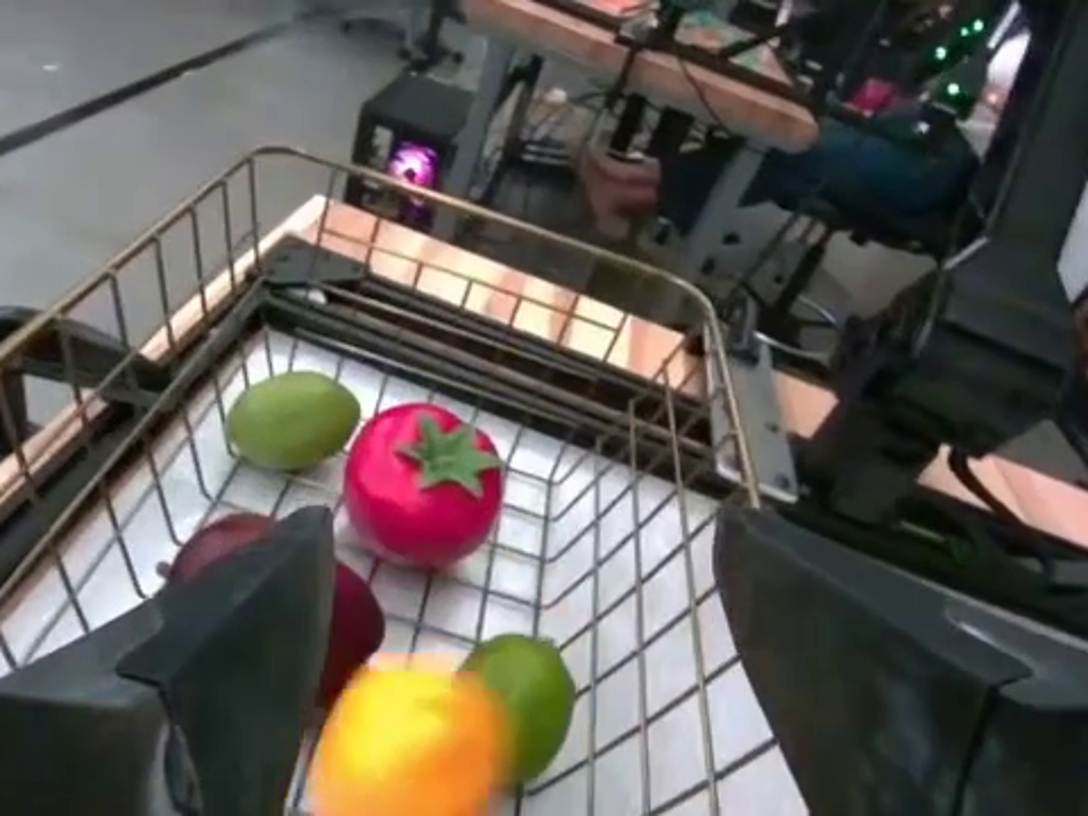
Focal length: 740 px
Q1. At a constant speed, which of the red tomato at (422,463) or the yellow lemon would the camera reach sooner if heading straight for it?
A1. the yellow lemon

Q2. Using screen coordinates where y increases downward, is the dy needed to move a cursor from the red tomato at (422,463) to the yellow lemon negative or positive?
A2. positive

